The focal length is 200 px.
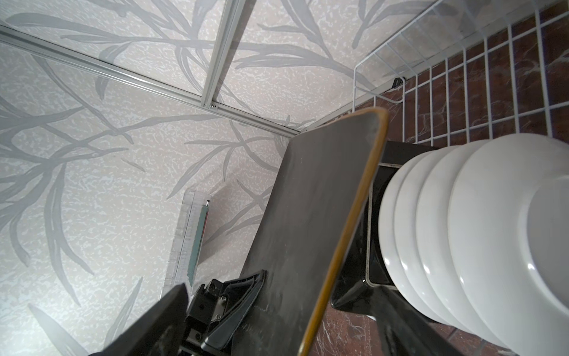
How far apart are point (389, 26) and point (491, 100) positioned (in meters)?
0.211

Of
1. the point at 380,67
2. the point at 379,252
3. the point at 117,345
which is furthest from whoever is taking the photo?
the point at 380,67

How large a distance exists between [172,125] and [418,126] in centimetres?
71.8

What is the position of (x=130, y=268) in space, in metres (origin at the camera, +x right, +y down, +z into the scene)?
(-0.453, 0.258, 0.619)

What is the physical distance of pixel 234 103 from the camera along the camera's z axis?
736mm

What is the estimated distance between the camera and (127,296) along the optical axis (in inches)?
24.05

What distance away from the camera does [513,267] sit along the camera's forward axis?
0.165 meters

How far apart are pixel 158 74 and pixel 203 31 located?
0.267m

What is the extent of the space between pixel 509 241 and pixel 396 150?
0.139m

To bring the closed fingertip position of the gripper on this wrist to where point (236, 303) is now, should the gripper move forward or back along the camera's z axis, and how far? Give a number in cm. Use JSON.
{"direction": "forward", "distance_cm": 13.9}

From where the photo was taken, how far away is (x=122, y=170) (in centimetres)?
62.7

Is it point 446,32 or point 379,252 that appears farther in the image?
point 446,32

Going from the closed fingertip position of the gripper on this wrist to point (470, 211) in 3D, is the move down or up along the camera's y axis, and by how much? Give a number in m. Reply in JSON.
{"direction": "up", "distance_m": 0.024}

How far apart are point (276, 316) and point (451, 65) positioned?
0.496 metres

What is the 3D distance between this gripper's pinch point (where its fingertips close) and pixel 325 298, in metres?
0.027

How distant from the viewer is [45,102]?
0.560m

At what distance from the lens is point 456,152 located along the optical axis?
218mm

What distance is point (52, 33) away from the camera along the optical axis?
1.694 ft

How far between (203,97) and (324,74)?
39.8 cm

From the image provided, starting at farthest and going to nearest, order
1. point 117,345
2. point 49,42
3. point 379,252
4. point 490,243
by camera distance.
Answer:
point 49,42 > point 379,252 > point 490,243 > point 117,345

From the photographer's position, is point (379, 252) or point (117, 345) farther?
point (379, 252)

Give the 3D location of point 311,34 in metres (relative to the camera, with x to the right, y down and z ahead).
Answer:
(0.073, -0.289, 0.428)

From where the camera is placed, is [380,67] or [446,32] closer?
[446,32]

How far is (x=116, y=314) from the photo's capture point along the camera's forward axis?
595 mm

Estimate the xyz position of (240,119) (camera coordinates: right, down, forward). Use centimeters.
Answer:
(-14.5, -22.0, 78.9)

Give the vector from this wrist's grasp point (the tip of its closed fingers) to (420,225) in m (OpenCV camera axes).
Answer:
(0.148, -0.006, 0.110)

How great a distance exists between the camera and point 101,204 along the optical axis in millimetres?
599
